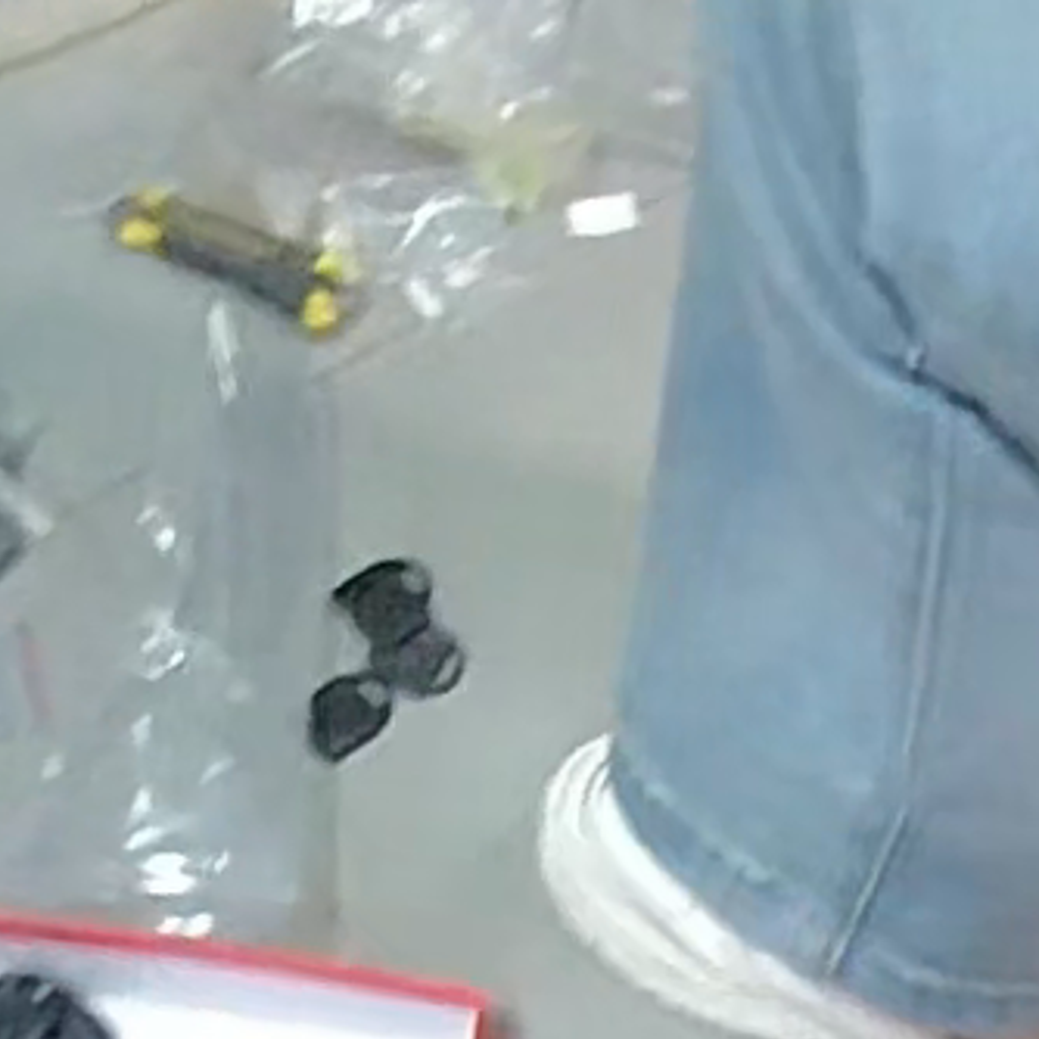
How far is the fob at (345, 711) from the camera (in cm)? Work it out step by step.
Edges: (342, 674), (342, 761)
Actual span ~ 3.6 cm
Span in pixels = 761 - 674 = 87 px
Focal length ~ 1750 px
Distance from the camera = focal length * actual span / span in pixels = 1750 * 3.6 / 87 = 72.4 cm
